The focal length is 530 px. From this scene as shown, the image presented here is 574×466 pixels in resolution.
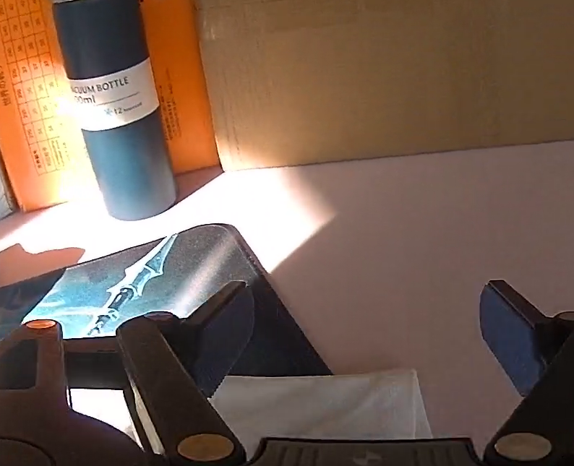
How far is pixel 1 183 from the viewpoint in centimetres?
43.8

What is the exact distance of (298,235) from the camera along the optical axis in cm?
35.7

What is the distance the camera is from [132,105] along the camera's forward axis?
0.376 meters

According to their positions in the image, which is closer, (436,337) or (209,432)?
(209,432)

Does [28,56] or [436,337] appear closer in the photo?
[436,337]

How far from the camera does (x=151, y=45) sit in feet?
1.348

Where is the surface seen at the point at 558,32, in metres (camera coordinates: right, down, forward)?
(0.216, -0.158, 0.371)

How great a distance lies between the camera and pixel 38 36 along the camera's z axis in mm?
390

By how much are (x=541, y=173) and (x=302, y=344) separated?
24.1 cm

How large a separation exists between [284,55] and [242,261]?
0.550 ft

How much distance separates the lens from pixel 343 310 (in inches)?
11.31

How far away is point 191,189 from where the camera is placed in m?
0.439

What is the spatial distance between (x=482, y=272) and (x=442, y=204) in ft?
0.276

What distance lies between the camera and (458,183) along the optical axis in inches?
15.21

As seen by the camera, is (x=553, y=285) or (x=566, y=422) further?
(x=553, y=285)

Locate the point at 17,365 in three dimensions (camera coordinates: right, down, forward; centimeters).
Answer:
(-4.7, 2.4, 8.4)

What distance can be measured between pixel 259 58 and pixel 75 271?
20.9 cm
